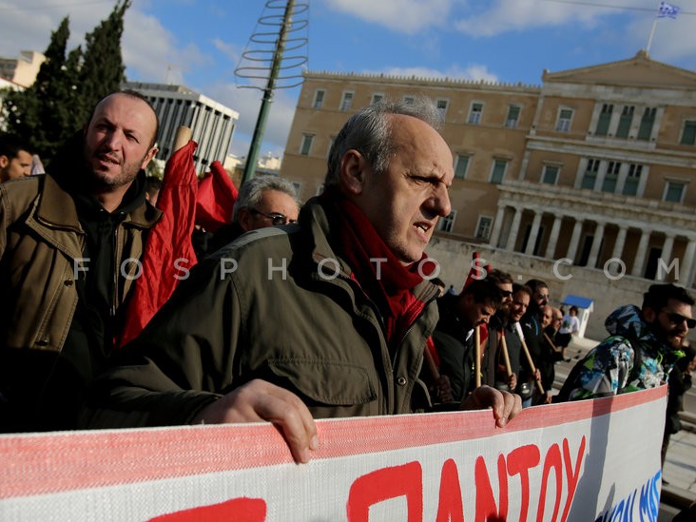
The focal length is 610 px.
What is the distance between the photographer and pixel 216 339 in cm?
140

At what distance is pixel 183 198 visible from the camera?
3321 mm

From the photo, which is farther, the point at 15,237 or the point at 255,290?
the point at 15,237

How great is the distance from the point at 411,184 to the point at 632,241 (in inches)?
1684

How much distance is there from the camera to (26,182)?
7.81ft

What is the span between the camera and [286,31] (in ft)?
26.7

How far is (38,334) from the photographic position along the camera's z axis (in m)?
2.24

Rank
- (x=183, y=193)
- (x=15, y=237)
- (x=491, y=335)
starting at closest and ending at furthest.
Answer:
(x=15, y=237)
(x=183, y=193)
(x=491, y=335)

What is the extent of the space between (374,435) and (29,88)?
41.0 metres

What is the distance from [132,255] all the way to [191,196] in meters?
0.79

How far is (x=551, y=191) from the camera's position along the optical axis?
4136 cm

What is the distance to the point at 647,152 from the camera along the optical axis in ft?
132

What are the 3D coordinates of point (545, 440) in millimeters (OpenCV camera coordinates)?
(706, 643, 2162)

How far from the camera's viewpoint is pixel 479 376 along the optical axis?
408cm

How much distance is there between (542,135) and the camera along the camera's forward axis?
43.8 metres

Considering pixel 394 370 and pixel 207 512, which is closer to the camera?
pixel 207 512

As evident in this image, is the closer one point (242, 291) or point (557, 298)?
point (242, 291)

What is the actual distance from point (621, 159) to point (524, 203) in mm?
7151

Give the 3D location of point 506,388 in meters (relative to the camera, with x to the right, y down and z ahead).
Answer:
(1.25, 1.01, 4.78)

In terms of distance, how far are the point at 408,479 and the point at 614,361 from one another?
2353mm

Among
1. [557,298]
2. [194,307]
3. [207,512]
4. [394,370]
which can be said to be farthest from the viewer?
[557,298]

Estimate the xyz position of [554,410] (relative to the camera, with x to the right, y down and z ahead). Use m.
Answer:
(0.78, 0.56, 2.26)

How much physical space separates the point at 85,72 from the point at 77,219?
38.6 m
